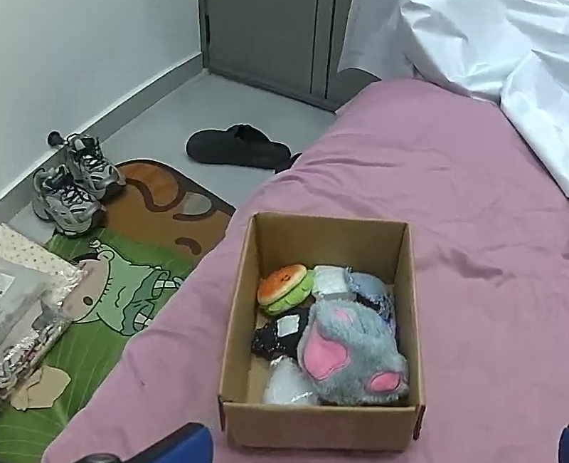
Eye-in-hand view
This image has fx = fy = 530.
From the camera's point of view, is the burger-shaped plush at (286,288) or the spot at (230,137) farther away?
Answer:
The spot at (230,137) is more distant.
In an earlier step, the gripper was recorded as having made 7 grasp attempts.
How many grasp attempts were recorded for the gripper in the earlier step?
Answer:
The gripper was recorded as having made 7 grasp attempts.
Find the distance between the open cardboard box at (322,424) and the camera. (in cm)
Answer:
37.0 centimeters from the camera.
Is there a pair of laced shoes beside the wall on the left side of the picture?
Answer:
Yes, a pair of laced shoes is beside the wall on the left.
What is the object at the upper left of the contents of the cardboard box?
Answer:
It is a toy shaped like a burger.
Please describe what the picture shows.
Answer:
The picture shows an open cardboard box holding plush toys and other small items on a pink-covered surface, with a white sheet at the upper right and footwear and a colourful mat on the floor to the left.
Estimate depth: the spot at (501,373). (in cm)
Answer:
45.8 centimeters from the camera.
From the burger-shaped plush at (286,288), how far is the open cardboard box at (322,424)? (in cm)
Answer:
Just about 15.2 centimeters.
